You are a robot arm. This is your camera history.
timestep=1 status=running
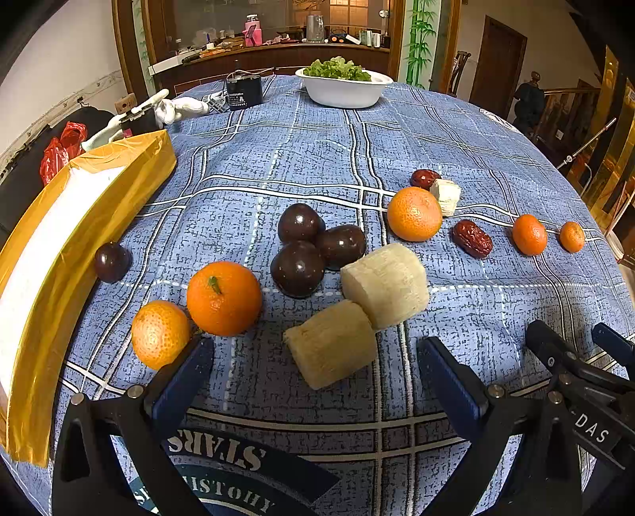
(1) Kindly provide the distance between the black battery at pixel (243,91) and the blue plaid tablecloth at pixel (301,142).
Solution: The black battery at pixel (243,91) and the blue plaid tablecloth at pixel (301,142) sit about 198 millimeters from each other.
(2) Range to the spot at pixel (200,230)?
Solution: Along the camera's viewing axis, the spot at pixel (200,230) is 146 millimeters out.
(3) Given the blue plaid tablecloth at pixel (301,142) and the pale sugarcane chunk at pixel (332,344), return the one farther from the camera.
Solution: Between the pale sugarcane chunk at pixel (332,344) and the blue plaid tablecloth at pixel (301,142), the one that lies farther from the camera is the blue plaid tablecloth.
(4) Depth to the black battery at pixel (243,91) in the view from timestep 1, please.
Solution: The black battery at pixel (243,91) in the view from timestep 1 has a depth from the camera of 289 millimeters.
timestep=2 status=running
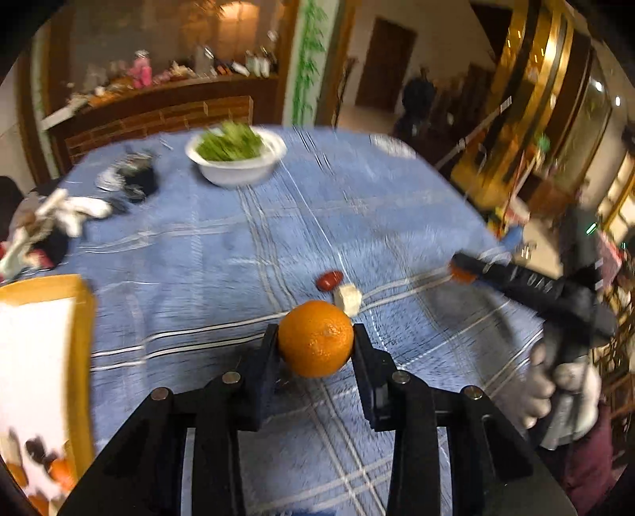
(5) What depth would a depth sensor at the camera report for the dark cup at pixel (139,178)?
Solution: The dark cup at pixel (139,178) lies at roughly 263 millimeters from the camera.
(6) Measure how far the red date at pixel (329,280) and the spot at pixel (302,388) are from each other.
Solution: Taking depth into account, the red date at pixel (329,280) and the spot at pixel (302,388) are 104 millimeters apart.
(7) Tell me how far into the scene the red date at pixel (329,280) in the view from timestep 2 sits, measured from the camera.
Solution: Seen from the camera, the red date at pixel (329,280) in the view from timestep 2 lies at a depth of 232 millimeters.
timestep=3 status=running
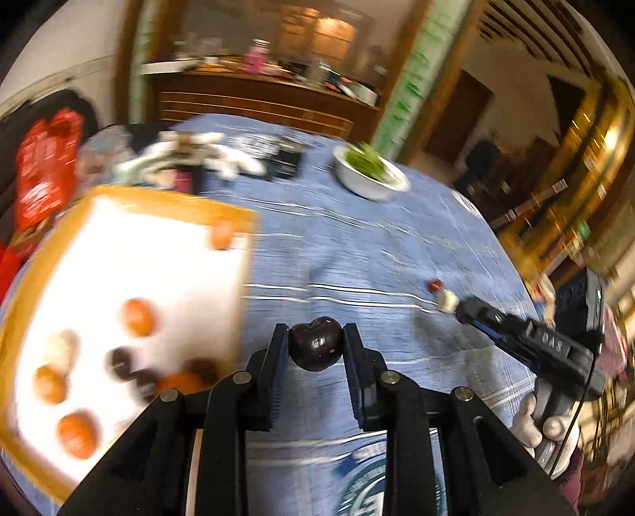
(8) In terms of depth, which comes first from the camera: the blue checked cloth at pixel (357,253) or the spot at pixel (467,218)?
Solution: Comparing how far the blue checked cloth at pixel (357,253) and the spot at pixel (467,218) are from the camera, the nearer is the blue checked cloth at pixel (357,253).
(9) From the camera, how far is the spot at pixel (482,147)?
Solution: Seen from the camera, the spot at pixel (482,147) lies at a depth of 2314 millimeters.
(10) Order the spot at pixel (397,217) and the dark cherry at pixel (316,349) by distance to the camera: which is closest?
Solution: From the camera's viewpoint, the closer of the spot at pixel (397,217) and the dark cherry at pixel (316,349) is the dark cherry at pixel (316,349).
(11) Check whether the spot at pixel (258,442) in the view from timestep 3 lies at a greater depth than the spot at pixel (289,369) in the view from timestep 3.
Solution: nope
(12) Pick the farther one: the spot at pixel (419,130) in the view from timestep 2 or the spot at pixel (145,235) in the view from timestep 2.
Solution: When the spot at pixel (419,130) in the view from timestep 2 and the spot at pixel (145,235) in the view from timestep 2 are compared by camera distance, the farther is the spot at pixel (419,130) in the view from timestep 2.
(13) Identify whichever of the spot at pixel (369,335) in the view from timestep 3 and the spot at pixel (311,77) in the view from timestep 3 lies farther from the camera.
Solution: Given the spot at pixel (369,335) in the view from timestep 3 and the spot at pixel (311,77) in the view from timestep 3, the farther one from the lens is the spot at pixel (311,77) in the view from timestep 3.
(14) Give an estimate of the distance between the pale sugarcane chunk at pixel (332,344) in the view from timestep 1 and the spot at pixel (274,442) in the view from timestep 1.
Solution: The vector from the pale sugarcane chunk at pixel (332,344) in the view from timestep 1 to the spot at pixel (274,442) in the view from timestep 1 has a length of 52 millimeters.
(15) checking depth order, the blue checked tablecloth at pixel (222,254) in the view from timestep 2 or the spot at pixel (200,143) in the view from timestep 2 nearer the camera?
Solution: For the blue checked tablecloth at pixel (222,254) in the view from timestep 2 versus the spot at pixel (200,143) in the view from timestep 2, closer to the camera is the blue checked tablecloth at pixel (222,254) in the view from timestep 2.
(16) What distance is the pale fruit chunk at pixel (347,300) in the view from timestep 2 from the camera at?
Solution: The depth of the pale fruit chunk at pixel (347,300) in the view from timestep 2 is 212 millimeters.
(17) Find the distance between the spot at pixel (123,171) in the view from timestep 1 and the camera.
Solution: The distance between the lens and the spot at pixel (123,171) in the view from timestep 1 is 142 millimeters.
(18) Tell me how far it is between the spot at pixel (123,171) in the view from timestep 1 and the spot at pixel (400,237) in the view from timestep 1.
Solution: The real-world distance between the spot at pixel (123,171) in the view from timestep 1 and the spot at pixel (400,237) in the view from timestep 1 is approximately 221 millimeters.
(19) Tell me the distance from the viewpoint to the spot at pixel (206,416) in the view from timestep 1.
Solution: The spot at pixel (206,416) in the view from timestep 1 appears at a camera distance of 88 millimeters.
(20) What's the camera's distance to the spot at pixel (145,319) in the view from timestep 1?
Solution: The range from the camera to the spot at pixel (145,319) in the view from timestep 1 is 87 millimeters.
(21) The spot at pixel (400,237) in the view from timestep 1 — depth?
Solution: The spot at pixel (400,237) in the view from timestep 1 appears at a camera distance of 149 millimeters.
